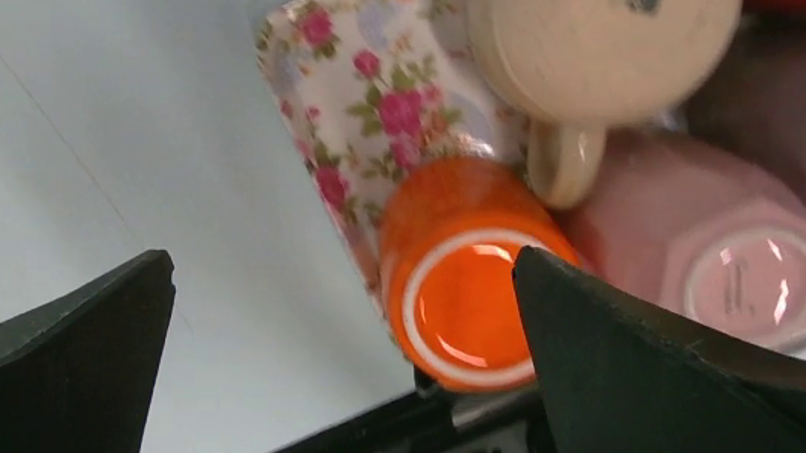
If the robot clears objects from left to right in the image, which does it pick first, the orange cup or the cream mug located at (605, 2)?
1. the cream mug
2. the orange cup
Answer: 2
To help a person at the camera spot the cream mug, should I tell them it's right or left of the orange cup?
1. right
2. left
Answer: 1
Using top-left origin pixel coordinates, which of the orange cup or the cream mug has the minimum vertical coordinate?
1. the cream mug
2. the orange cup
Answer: 1
